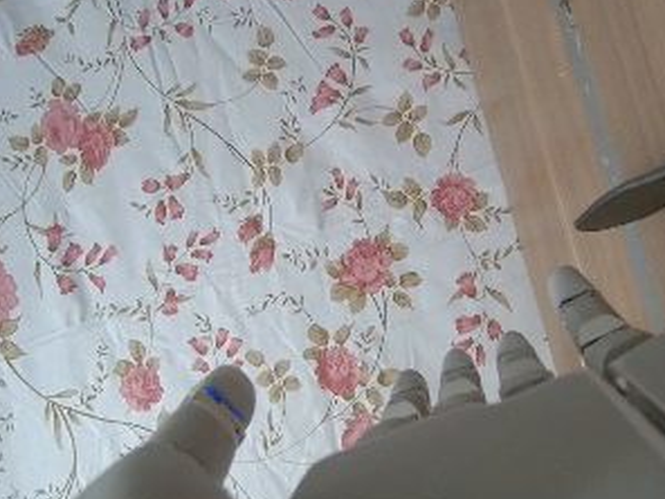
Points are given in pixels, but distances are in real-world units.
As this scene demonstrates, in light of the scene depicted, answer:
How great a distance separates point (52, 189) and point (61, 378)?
8.00 inches

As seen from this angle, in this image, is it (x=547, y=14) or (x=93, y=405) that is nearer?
(x=547, y=14)

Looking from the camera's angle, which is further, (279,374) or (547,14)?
(279,374)

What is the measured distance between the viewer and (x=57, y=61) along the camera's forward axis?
65.5 centimetres

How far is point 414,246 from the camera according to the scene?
0.543 meters

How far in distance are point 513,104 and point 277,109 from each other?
279mm

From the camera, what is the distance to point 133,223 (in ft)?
1.995

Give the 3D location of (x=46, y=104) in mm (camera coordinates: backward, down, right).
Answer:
(-649, -157, -339)

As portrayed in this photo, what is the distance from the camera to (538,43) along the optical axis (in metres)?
0.324

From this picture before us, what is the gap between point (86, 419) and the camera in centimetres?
58.5

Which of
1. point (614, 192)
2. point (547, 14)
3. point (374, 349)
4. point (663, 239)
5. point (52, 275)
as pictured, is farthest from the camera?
point (52, 275)

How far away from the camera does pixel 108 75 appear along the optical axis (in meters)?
0.640

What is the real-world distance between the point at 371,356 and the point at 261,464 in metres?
0.162

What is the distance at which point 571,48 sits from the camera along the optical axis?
10.75 inches

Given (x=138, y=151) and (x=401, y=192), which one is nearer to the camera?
(x=401, y=192)

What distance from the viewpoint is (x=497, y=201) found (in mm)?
532

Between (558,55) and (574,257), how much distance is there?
0.135 m

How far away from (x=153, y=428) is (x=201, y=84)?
366 millimetres

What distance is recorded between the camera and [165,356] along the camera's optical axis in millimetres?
580

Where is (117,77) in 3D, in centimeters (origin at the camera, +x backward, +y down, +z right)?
(-63.7, -18.6, -25.1)

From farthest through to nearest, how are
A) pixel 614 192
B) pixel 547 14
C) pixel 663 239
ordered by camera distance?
pixel 547 14
pixel 663 239
pixel 614 192

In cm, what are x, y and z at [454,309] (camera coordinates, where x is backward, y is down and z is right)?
(-52.7, 6.0, 13.4)

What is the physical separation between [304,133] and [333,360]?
0.238m
